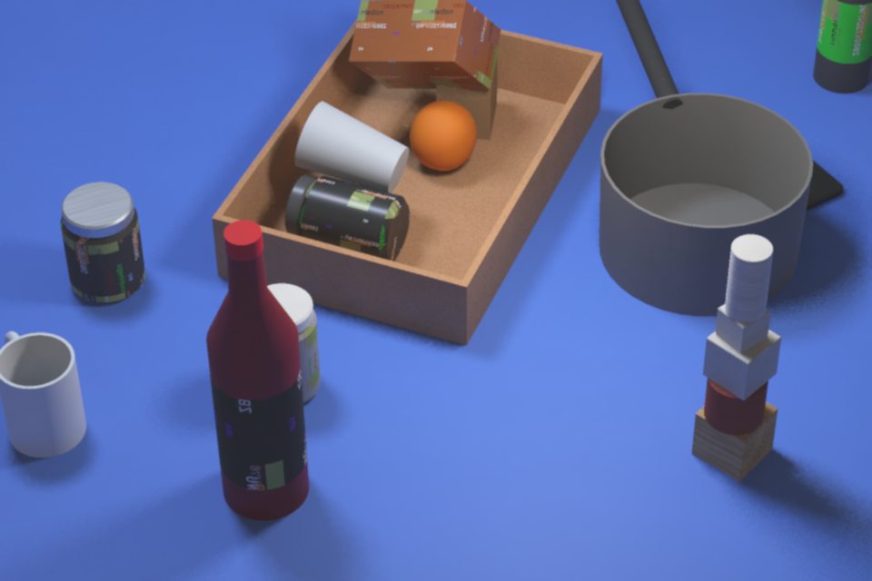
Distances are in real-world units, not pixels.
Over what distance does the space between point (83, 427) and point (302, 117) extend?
16.79 inches

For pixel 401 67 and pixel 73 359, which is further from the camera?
pixel 401 67

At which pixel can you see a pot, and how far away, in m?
[696, 183], 2.254 m

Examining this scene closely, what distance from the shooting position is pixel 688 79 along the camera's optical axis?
93.96 inches

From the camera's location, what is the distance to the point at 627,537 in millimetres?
1918

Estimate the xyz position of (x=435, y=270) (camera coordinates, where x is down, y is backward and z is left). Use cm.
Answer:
(-2.0, -216.5, 0.0)

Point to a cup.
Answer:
(350, 150)

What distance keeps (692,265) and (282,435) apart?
0.44 m

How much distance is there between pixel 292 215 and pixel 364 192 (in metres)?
0.07

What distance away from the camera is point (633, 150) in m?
2.20

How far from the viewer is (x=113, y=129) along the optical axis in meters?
2.33

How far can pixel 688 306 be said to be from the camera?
211.2cm

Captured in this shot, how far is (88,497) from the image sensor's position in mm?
1959

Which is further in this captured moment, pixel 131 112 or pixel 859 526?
pixel 131 112

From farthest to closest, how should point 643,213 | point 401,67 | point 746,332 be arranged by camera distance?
point 401,67 → point 643,213 → point 746,332

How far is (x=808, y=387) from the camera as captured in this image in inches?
80.66

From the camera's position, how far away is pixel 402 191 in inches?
88.66

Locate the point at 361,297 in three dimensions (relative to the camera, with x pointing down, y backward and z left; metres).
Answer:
(0.006, -2.106, 0.071)

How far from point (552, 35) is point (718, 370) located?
2.141ft
